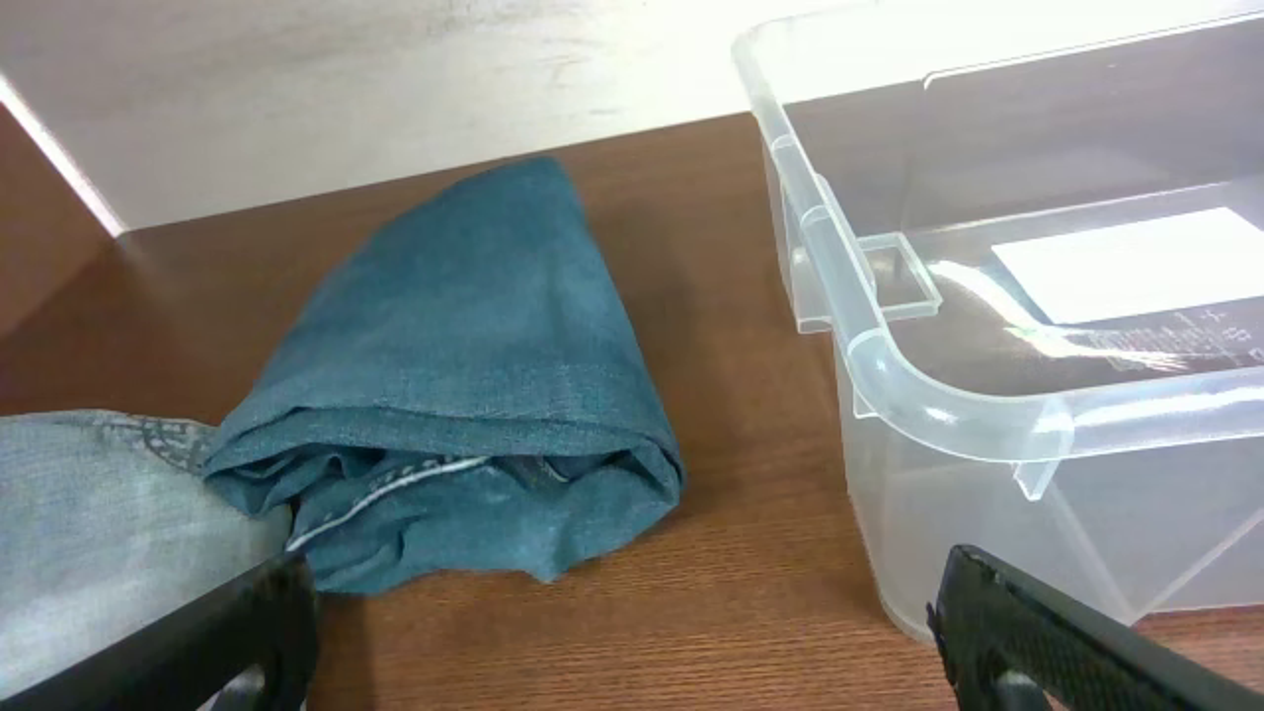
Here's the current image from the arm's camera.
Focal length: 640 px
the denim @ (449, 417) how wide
Approx. 18.1 cm.

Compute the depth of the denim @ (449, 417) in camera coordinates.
Approx. 24.8 cm.

